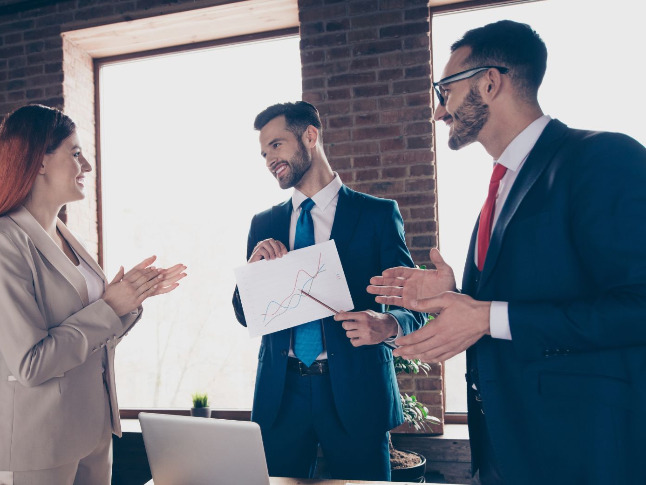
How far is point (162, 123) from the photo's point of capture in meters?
3.85

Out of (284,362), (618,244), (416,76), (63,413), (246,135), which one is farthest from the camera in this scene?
(246,135)

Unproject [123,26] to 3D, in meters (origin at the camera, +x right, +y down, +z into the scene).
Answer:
(-1.36, -1.46, 3.58)

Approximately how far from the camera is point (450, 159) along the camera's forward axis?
3297 millimetres

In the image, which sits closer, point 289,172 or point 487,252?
point 487,252

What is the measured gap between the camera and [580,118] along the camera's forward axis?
3.10 metres

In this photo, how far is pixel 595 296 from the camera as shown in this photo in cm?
113

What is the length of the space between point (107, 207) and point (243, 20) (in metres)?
1.66

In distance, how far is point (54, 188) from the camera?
1702mm

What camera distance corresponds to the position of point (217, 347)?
362 centimetres

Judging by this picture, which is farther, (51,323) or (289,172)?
(289,172)

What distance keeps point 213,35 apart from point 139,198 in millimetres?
1279

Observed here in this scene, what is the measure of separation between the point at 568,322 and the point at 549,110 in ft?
8.09

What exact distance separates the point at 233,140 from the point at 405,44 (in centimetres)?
134

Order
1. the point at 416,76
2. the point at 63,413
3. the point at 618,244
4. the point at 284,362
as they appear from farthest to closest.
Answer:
the point at 416,76 → the point at 284,362 → the point at 63,413 → the point at 618,244

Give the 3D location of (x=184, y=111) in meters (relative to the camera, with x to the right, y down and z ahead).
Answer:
(-1.00, -0.95, 3.81)

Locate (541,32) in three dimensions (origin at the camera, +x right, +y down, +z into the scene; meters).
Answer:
(1.34, -1.28, 3.21)

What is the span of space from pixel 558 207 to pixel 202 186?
2.93 metres

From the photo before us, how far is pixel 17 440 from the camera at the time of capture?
1416mm

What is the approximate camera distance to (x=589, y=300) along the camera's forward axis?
3.54 ft

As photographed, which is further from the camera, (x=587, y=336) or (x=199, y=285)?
(x=199, y=285)

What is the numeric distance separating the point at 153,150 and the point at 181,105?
0.39 meters

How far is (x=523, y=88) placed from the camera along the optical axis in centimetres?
141
